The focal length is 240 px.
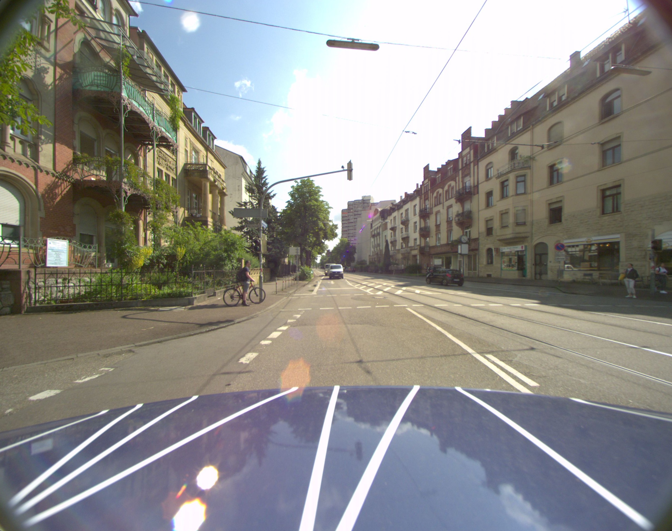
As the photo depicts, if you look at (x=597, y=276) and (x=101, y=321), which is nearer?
(x=101, y=321)

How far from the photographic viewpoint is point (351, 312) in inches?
337

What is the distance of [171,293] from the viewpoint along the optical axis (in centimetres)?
1075

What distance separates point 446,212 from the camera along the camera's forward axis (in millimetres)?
37902

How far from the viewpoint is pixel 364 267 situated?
69.2 metres

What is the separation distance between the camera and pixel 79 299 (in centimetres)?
843

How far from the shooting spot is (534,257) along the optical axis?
75.2 feet

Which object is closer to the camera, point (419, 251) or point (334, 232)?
point (419, 251)

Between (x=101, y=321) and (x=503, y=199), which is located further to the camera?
(x=503, y=199)

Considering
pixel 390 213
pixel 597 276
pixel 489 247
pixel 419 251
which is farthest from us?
pixel 390 213

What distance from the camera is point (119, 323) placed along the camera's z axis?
6.80 meters

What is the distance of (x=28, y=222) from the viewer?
345 inches

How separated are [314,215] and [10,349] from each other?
24.6 meters

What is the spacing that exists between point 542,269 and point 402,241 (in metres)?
35.3

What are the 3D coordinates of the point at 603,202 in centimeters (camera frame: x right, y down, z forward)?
(1996, -494, 1766)

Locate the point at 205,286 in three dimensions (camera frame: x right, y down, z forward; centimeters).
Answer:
(-663, 93, 1186)

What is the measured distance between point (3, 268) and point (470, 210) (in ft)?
126

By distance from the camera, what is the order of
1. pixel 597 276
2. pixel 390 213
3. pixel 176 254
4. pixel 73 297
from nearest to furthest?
1. pixel 73 297
2. pixel 176 254
3. pixel 597 276
4. pixel 390 213

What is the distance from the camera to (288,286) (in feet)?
64.2

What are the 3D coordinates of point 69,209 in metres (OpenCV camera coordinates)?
(-11.48, -2.52, 10.13)

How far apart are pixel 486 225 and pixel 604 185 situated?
11.8 meters

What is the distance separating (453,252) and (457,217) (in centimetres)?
517

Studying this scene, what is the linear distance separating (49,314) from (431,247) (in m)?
44.0
